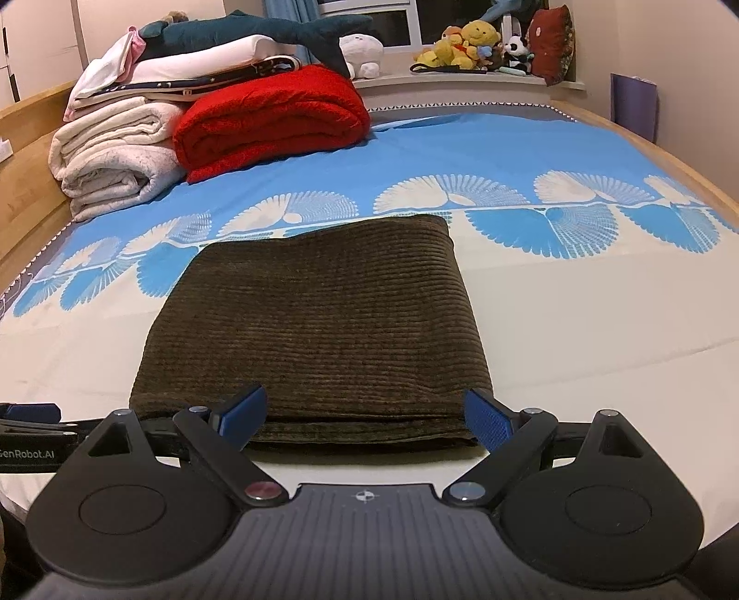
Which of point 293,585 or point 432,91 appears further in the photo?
point 432,91

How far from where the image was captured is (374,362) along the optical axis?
27.2cm

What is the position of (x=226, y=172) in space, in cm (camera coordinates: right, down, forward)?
(-42.0, -41.4, 91.1)

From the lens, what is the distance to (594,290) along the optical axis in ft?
1.153

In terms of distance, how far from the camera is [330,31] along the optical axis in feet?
2.581

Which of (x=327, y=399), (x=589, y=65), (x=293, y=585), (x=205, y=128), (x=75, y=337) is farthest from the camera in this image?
(x=589, y=65)

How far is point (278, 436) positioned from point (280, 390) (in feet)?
0.120

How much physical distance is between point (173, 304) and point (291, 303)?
0.140m

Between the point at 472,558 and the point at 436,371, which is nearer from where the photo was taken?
the point at 472,558

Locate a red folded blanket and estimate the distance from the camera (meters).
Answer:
(273, 120), 0.813 meters

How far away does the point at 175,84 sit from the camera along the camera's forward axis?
0.782m

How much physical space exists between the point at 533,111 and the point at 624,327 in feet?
3.832

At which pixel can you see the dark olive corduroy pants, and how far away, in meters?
(319, 319), 0.317 meters

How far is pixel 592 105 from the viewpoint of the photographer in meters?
1.067

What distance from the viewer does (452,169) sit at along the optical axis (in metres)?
0.675

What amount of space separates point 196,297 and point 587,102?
65.57 inches

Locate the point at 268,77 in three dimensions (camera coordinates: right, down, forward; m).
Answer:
(-0.288, -0.683, 0.809)

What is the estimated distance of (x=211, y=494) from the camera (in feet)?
0.174

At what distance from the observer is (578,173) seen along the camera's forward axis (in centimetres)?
60.2
